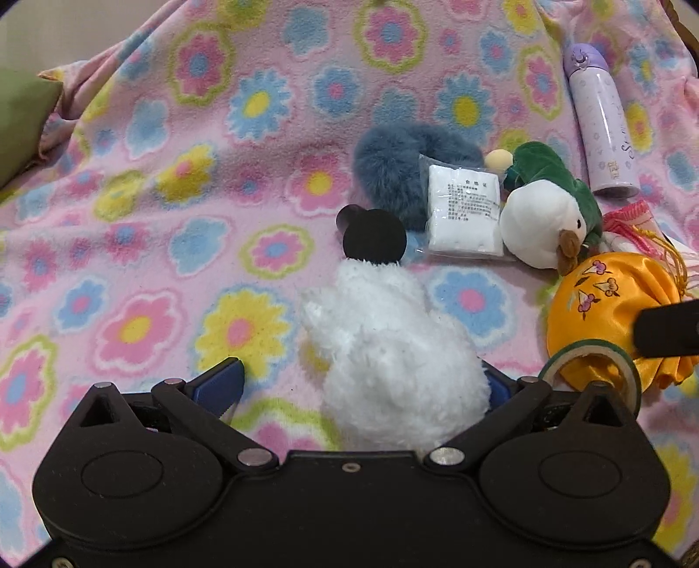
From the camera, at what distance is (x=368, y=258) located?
0.18 metres

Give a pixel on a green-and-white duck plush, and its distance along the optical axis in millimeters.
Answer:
[545, 218], 146 millimeters

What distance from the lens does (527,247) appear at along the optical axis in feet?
0.53

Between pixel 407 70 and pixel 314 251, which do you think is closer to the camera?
pixel 314 251

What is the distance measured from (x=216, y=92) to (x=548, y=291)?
0.31m

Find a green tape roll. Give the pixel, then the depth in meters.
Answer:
(588, 349), 0.103 meters

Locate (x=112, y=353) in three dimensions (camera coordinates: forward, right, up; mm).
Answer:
(141, -131, -37)

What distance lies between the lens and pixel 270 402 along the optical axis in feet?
0.42

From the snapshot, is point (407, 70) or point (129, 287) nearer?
point (129, 287)

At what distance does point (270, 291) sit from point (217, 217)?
94mm

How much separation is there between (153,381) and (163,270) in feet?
0.30

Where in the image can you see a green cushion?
[22,118]

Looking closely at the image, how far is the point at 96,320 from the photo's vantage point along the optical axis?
157 millimetres

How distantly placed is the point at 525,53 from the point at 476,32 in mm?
59

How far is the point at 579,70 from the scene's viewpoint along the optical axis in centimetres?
24.0

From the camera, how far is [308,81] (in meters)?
0.24

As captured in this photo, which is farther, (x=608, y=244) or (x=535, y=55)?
(x=535, y=55)

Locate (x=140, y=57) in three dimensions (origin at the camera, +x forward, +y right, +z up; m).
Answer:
(0.200, -0.200, 0.215)

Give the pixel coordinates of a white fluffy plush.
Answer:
[393,350]

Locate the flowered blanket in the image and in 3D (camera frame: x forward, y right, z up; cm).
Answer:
(174, 196), at (23.2, -14.5, 7.3)

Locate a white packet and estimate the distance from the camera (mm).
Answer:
[463, 213], 185 mm

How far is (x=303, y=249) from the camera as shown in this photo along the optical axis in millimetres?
213

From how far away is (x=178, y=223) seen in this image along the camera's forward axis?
222 mm
